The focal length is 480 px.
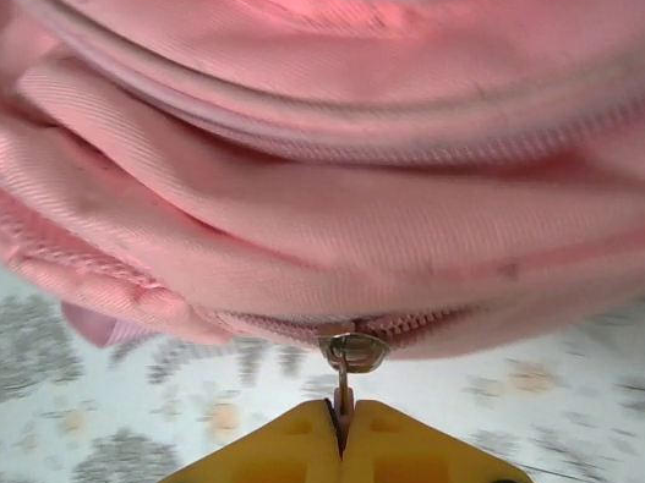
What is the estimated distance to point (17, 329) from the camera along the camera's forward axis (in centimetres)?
23.2

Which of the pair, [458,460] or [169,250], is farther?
[169,250]

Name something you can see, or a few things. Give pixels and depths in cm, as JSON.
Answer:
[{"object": "bag", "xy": [331, 136], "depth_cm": 10.6}]

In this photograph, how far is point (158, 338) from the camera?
8.12 inches

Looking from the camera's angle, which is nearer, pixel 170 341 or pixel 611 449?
pixel 611 449

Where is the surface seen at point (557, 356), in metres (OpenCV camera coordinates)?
(0.079, 0.039, 0.157)

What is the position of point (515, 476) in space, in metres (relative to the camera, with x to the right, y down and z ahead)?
(0.026, 0.031, 0.062)

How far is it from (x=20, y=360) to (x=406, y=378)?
0.610 feet

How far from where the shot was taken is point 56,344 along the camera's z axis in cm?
22.4

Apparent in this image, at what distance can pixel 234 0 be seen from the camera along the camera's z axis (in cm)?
11.3

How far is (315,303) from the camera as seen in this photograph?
10.2 cm

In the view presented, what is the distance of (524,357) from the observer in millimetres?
161

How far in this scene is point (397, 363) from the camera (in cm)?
17.4

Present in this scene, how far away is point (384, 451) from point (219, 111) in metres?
0.081

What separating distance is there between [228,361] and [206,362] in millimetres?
10

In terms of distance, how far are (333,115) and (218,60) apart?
0.030 m

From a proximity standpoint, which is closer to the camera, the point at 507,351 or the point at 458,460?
the point at 458,460

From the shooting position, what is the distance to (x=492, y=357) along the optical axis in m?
0.164
